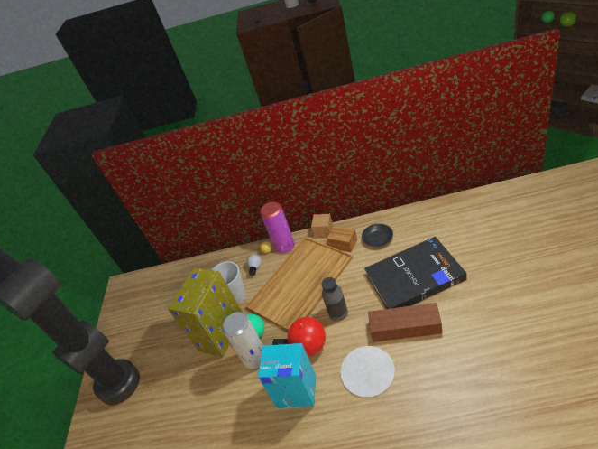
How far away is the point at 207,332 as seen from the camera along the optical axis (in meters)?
0.969

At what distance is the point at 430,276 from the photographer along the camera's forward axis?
3.345ft

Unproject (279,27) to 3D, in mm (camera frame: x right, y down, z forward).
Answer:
(-94, -932, 2254)

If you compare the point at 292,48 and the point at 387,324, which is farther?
the point at 292,48

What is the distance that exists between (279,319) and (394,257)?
291 mm

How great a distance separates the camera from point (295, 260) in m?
1.175

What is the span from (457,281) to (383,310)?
17.6cm

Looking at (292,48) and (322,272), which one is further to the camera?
(292,48)

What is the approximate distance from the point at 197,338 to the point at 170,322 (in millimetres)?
160

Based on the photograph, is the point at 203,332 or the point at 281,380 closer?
the point at 281,380

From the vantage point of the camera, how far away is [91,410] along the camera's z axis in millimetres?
1024

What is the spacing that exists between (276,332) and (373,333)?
219 mm

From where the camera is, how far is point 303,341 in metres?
0.940

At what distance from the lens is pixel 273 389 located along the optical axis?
87.3 centimetres

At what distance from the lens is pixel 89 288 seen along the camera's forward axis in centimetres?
249.1

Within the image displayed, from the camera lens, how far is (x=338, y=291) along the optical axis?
97.8 centimetres

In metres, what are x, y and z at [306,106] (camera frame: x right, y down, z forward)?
(0.020, -0.330, 1.332)
